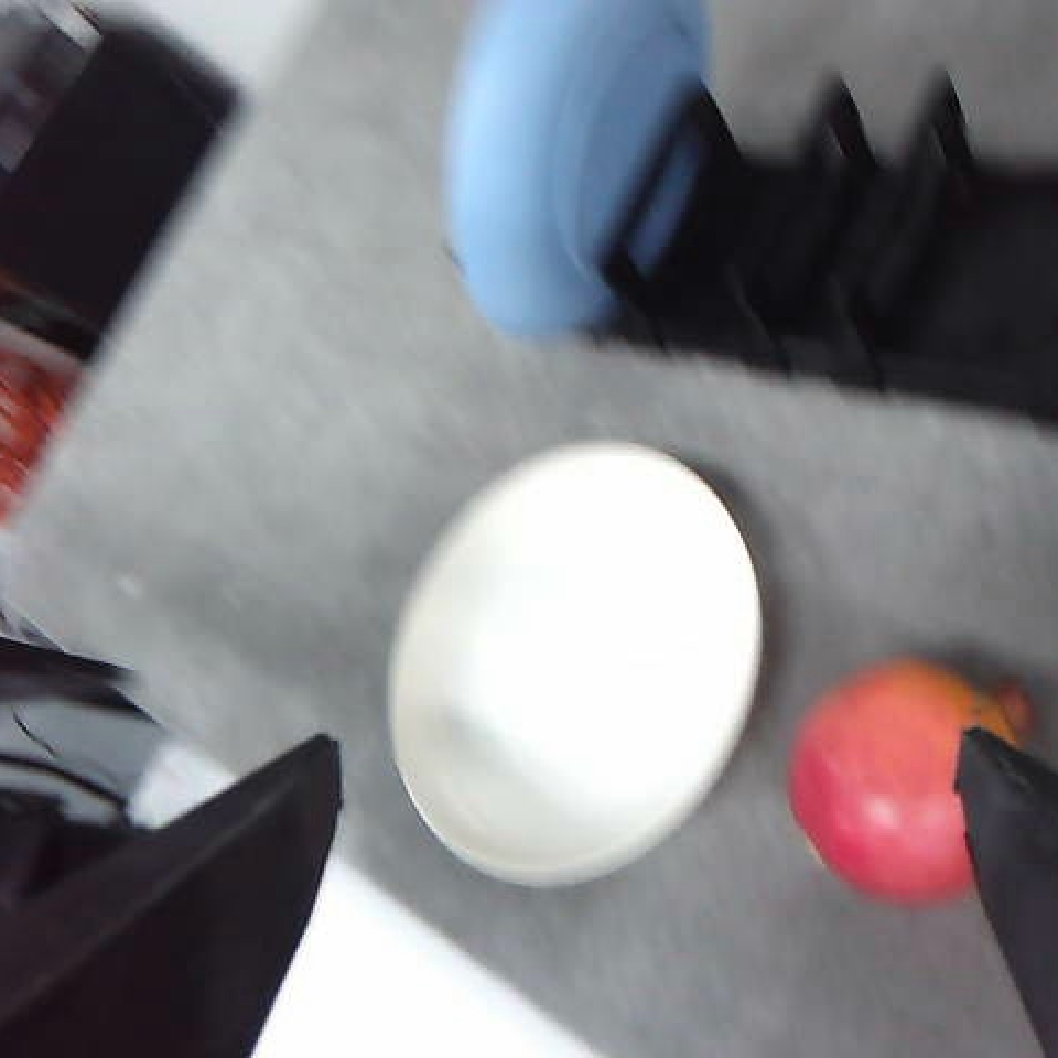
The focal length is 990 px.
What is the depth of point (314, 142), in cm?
79.7
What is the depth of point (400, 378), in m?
0.627
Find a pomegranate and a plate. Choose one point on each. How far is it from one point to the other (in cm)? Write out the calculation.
Pomegranate: pixel (887, 776), depth ≈ 31.2 cm
Plate: pixel (578, 653), depth ≈ 47.4 cm
Difference across the image ≈ 10.9 cm
Depth difference = 47.4 - 31.2 = 16.2 cm
Total distance = √(difference across the image² + depth difference²) = √(10.9² + 16.2²) = 19.5 cm
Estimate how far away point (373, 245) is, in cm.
69.6
